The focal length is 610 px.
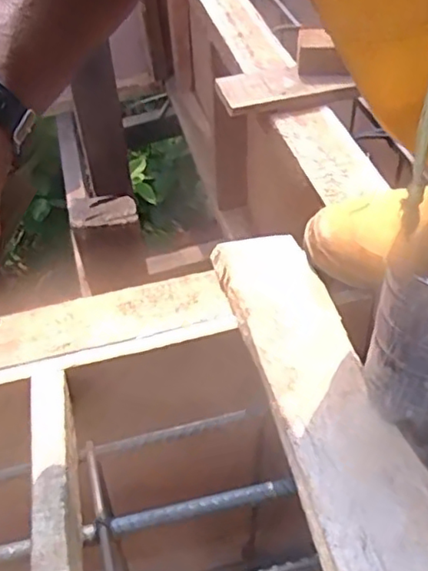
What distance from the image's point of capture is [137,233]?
60.2cm

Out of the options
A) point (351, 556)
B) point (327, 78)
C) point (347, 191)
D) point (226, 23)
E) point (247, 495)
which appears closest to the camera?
point (351, 556)

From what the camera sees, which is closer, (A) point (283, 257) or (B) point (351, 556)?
(B) point (351, 556)

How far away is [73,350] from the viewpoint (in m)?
0.48

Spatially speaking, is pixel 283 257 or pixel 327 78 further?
pixel 327 78

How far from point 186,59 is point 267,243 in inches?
39.53

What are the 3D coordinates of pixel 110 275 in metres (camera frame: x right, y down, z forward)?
(-0.101, -0.010, 0.590)

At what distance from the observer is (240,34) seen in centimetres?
82.8

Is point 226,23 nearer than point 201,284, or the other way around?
point 201,284

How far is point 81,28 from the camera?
338 mm

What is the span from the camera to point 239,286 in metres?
0.49

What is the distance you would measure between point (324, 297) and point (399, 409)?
11.9cm

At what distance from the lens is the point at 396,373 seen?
1.226ft

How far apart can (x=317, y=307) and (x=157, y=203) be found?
228.5cm

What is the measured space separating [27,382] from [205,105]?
43.03 inches

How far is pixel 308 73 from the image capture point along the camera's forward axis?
0.71 metres

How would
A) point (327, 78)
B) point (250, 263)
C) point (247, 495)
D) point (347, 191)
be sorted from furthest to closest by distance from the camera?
point (327, 78), point (347, 191), point (250, 263), point (247, 495)

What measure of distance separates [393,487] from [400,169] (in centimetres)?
48.3

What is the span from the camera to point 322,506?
364 mm

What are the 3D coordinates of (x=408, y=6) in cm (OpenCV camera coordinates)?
(9.6, -13.8, 31.3)

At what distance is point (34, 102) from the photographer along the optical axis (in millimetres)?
315

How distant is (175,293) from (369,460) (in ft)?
0.69

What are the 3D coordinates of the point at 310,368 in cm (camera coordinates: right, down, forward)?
(6.7, 5.8, 43.3)
